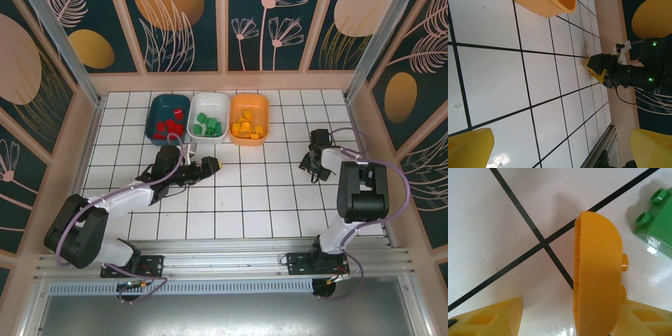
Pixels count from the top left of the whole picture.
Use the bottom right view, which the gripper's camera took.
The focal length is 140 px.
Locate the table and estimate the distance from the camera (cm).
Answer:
(490,220), 9.2 cm

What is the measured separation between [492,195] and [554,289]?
2.97 inches

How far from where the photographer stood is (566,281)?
0.313 feet

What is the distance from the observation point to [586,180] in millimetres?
89

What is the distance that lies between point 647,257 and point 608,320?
5.6 cm

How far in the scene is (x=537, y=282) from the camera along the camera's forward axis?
9.6 cm

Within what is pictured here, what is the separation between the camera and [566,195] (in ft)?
0.295

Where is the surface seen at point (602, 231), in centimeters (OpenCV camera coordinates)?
(2.0, -1.1, 6.5)

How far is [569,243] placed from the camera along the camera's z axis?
93mm

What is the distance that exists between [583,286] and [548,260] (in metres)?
0.039

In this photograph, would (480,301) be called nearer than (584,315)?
No

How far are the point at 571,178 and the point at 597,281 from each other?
0.222 feet

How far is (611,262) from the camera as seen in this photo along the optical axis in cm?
6.2

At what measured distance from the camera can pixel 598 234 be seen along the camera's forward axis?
0.211 feet

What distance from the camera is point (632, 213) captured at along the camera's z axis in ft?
0.296

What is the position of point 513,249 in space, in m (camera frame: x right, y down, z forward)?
(-0.032, -0.002, 0.094)

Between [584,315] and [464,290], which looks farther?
[464,290]
